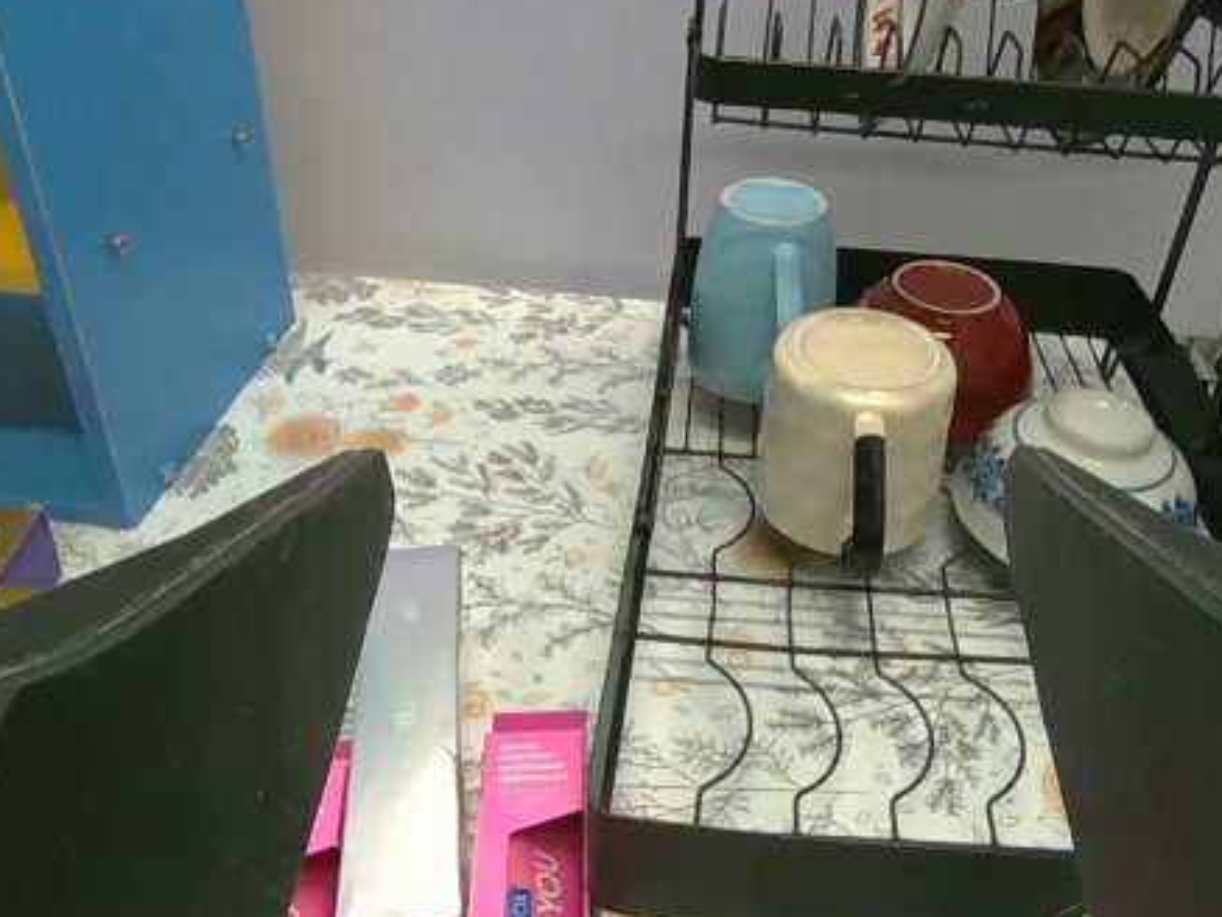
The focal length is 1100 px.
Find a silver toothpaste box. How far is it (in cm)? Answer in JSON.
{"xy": [401, 826], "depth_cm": 36.1}
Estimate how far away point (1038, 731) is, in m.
0.45
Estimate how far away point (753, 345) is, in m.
0.58
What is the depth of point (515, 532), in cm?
54.4
